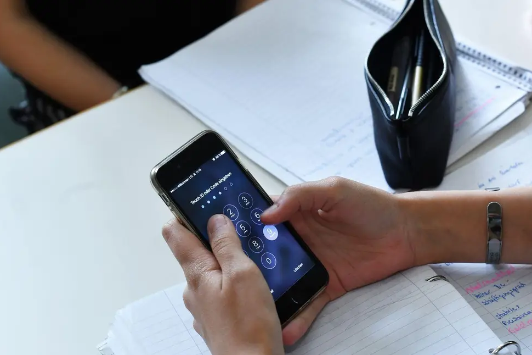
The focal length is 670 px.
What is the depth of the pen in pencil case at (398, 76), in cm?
79.8
